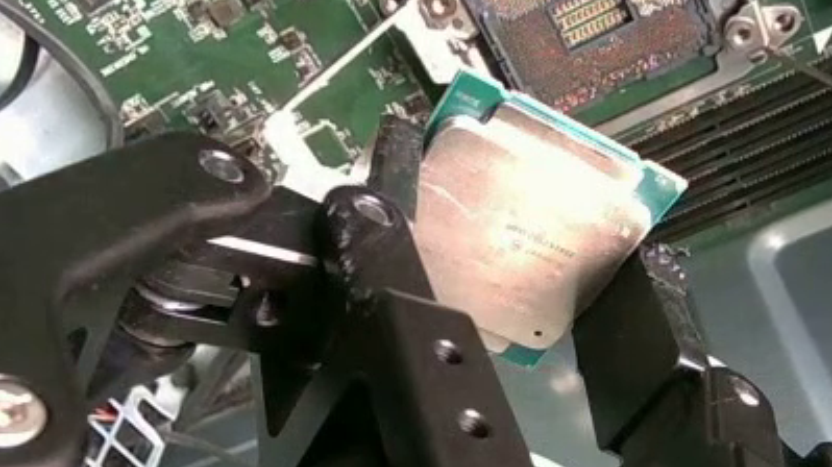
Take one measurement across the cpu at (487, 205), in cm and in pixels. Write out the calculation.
Actual span ≈ 4.1 cm
Endpoints: (419, 169), (613, 273)
Span in the image = √((613 − 419)² + (273 − 169)²) = 220 px
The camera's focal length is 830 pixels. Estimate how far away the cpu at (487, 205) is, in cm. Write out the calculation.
Depth = focal length × actual span ÷ span in the image = 830 × 4.1 ÷ 220 = 15.5 cm
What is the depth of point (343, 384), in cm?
9.8
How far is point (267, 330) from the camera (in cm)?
11.6
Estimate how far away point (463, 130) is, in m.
0.139
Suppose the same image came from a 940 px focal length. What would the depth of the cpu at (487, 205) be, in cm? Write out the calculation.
Depth = focal length × actual span ÷ span in the image = 940 × 4.1 ÷ 220 = 17.5 cm
